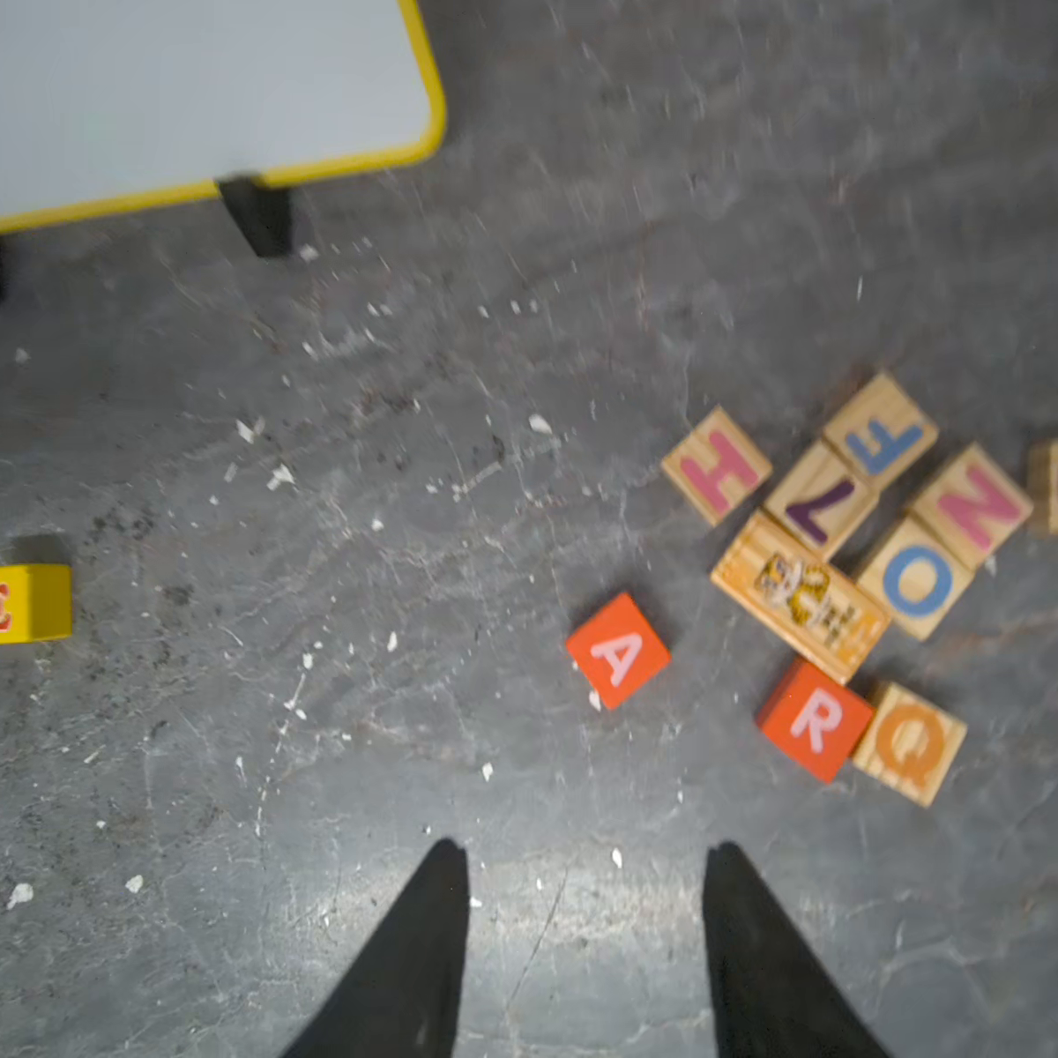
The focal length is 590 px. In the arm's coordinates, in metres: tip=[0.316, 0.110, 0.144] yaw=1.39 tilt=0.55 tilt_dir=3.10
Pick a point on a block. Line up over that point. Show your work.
Block: at (616, 651)
Spot straight below the gripper: (625, 704)
Gap right in the picture ≈ -0.003 m
Gap up in the picture ≈ 0.019 m
Picture right, in the arm's axes = (cos(yaw), sin(yaw)) = (cos(1.39), sin(1.39)) = (0.180, 0.984)
Picture up, in the arm's axes = (-sin(yaw), cos(yaw)) = (-0.984, 0.180)
Move = gap right × picture right + gap up × picture up = -0.003 × (0.180, 0.984) + 0.019 × (-0.984, 0.180) = (-0.019, 0.000) m
Goal = tip + move = (0.316, 0.110) + (-0.019, 0.000) = (0.297, 0.110) m
Length of the move = √((-0.019)² + 0.000²) = 0.019 m
Lined up before the move (within 0.02 m)? 0.019 < 0.02, so yes
